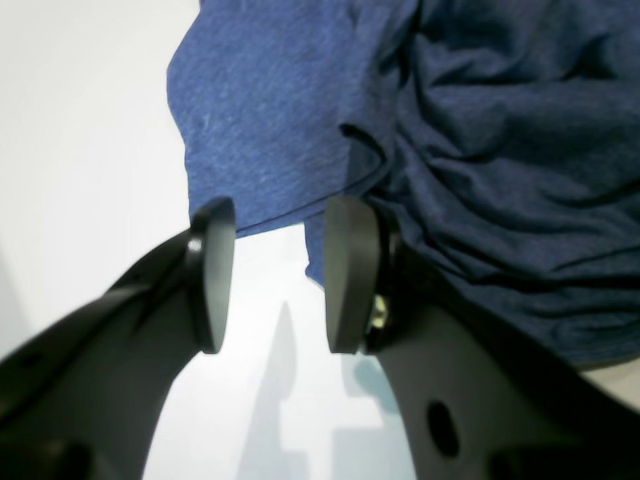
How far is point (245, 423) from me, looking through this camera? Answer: 18.8 centimetres
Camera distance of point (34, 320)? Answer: 23.5 centimetres
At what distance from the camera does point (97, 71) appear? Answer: 27.9 centimetres
